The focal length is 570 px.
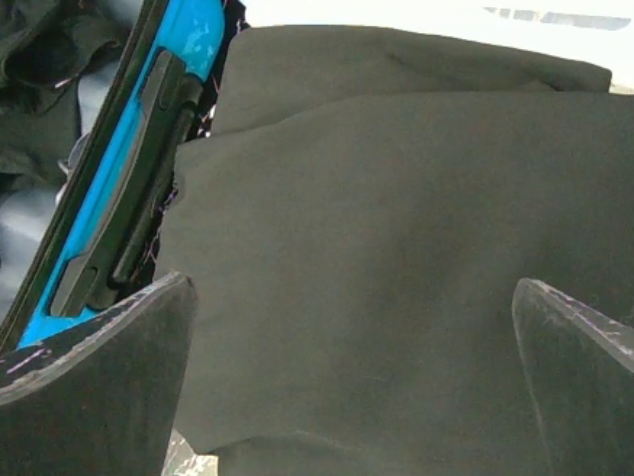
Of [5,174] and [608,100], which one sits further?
[5,174]

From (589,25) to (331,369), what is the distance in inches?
7.23

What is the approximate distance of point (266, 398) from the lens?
237mm

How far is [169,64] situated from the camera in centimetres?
43.1

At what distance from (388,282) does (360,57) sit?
11.9 centimetres

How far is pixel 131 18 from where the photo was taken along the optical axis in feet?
1.793

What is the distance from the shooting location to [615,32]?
0.235m

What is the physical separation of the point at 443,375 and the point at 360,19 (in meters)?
0.178

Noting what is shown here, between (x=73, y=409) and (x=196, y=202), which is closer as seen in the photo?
(x=73, y=409)

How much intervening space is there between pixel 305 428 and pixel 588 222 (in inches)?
5.28

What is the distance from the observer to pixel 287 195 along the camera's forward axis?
0.862 ft

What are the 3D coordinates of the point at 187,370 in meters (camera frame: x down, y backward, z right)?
(0.061, -0.268, -0.059)

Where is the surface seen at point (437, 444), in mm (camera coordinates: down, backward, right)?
(77, -211, 45)

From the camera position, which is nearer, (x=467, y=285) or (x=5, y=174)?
(x=467, y=285)

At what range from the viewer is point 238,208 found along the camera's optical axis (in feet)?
0.913

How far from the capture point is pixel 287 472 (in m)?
0.232

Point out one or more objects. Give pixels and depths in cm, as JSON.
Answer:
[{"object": "black garment", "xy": [425, 275], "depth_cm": 22.3}]

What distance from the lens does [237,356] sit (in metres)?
0.254
